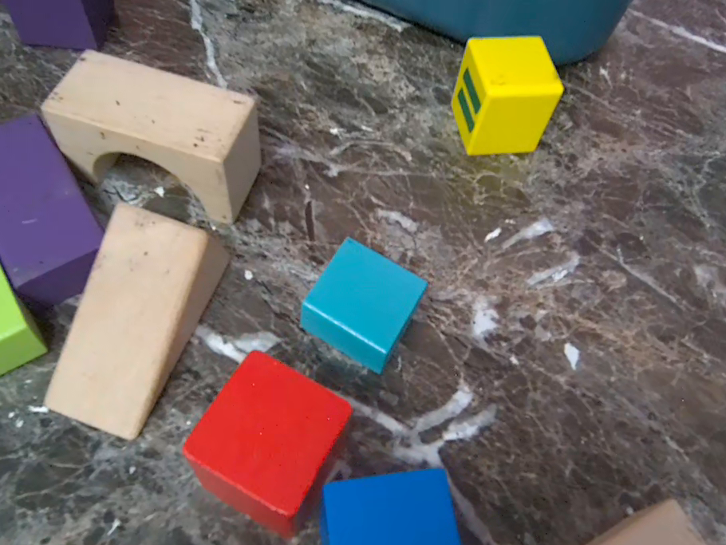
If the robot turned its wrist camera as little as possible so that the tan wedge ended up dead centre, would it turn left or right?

left

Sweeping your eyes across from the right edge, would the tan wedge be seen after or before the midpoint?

after

